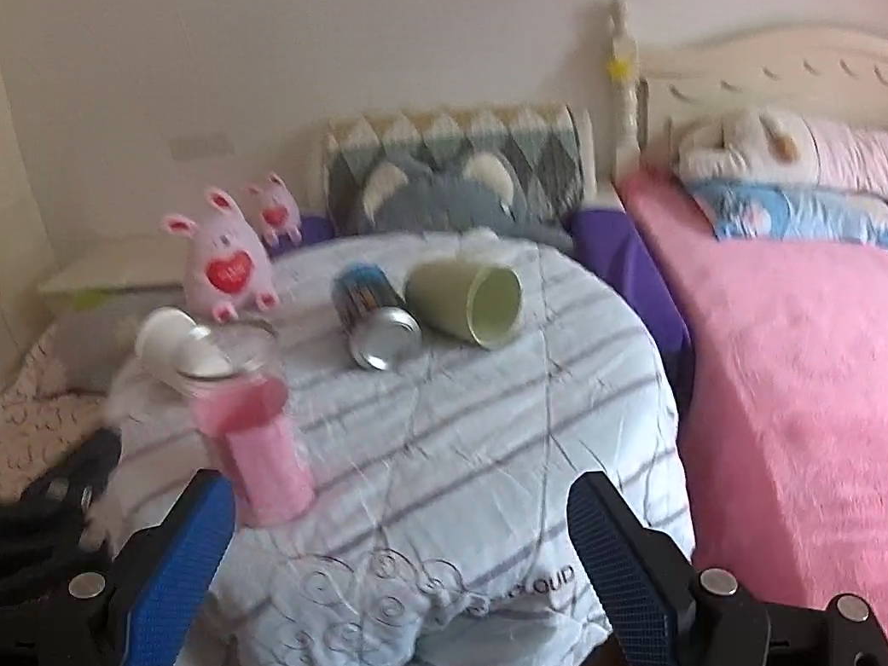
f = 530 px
**Report the depth value at the green cup.
1: 101.5 centimetres
2: 48.3 centimetres**
2

**the pink plush toy at 230,268 or the drink can nearer to camera
1: the drink can
2: the pink plush toy**
1

**To pick up the drink can, how wide is it across?
1: 5.8 centimetres
2: 10.6 centimetres**
1

**Length of the green cup (longest side)?
1: 32.2 centimetres
2: 11.5 centimetres
3: 19.2 centimetres**
2

**To grasp the green cup, what opening width is needed?
1: 7.0 centimetres
2: 1.8 centimetres
3: 3.5 centimetres
4: 14.0 centimetres**
1

